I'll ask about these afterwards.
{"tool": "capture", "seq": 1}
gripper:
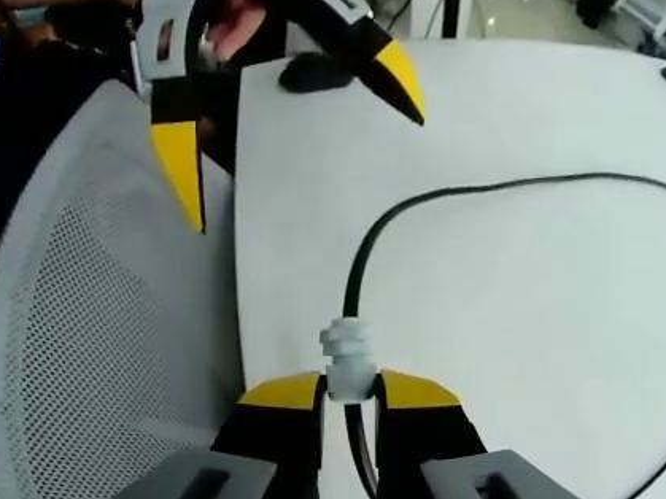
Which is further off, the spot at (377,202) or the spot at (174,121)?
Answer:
The spot at (377,202).
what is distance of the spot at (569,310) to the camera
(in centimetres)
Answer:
23.6 cm.
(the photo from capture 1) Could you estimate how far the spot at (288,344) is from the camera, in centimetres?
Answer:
25.1 cm.
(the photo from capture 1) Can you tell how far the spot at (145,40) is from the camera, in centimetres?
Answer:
11.5 cm.
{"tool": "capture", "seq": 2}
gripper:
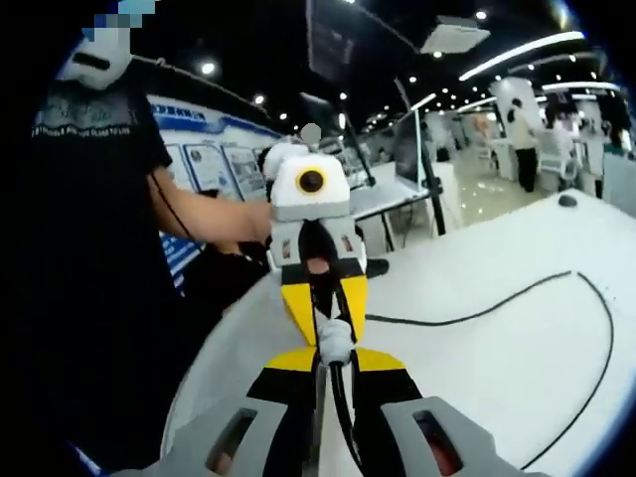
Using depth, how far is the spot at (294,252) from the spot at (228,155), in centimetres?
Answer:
256.3 cm.
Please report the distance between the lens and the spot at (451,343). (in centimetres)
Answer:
27.1 cm.
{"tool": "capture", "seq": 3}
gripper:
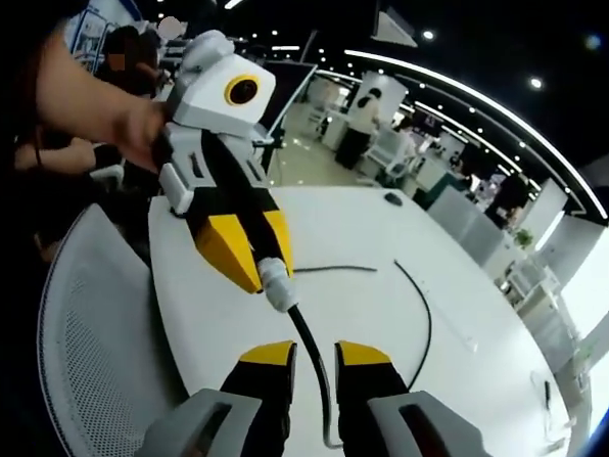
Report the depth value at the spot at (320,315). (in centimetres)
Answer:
36.5 cm.
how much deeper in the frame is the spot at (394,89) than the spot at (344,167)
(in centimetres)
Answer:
88.4 cm.
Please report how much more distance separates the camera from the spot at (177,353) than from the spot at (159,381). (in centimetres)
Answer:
4.2 cm.
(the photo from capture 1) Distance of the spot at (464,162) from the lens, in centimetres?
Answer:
32.1 cm.
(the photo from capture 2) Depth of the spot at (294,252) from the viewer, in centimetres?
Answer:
17.5 cm.
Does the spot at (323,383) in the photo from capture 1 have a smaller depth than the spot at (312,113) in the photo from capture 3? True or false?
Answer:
True.
